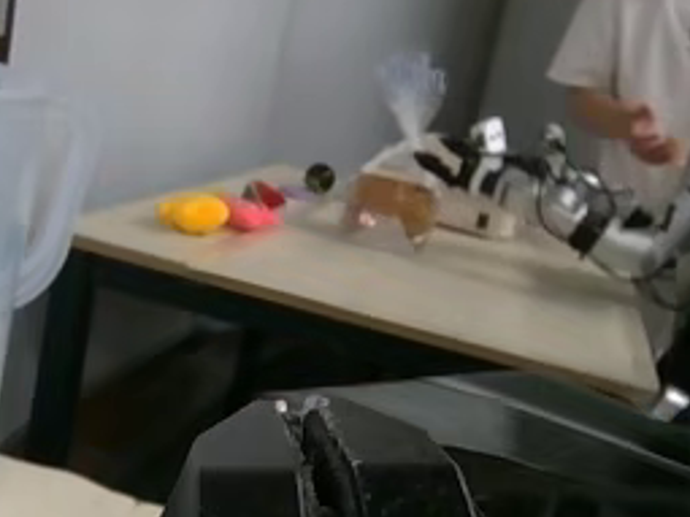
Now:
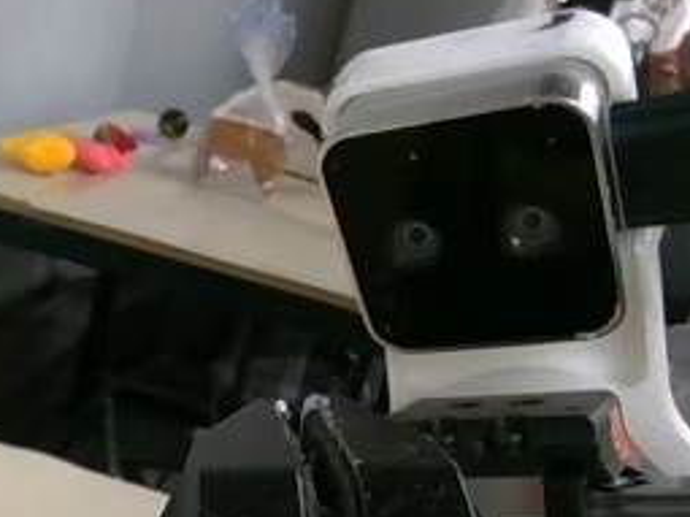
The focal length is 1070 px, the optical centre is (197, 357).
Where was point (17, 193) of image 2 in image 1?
[175, 255]
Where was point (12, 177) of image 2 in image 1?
[168, 238]
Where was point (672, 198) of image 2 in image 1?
moved
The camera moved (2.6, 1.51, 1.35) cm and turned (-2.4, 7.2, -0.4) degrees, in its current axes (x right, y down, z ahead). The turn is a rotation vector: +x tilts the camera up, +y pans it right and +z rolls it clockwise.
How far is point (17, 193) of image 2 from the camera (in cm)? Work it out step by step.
Match in image 1: (175, 255)
Lens distortion: small
Corrected for the turn = (175, 255) rotated by (2.4, -7.2, 0.4) degrees = (40, 208)
Shift in x = 40 − 17 = 23 px
Pixels from centre = 40 − 197 = -157 px
Depth = (focal length × move right − pixels from centre × move ahead) / shift = (1070 × 2.6 − (-157) × 1.35) / 23 = (2782 − (-211.95)) / 23 = 2993.95 / 23 = 130.2 cm
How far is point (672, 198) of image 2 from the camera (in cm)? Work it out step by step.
Match in image 1: it moved, so can't triangulate
Depth by eye ≈ 15.1 cm
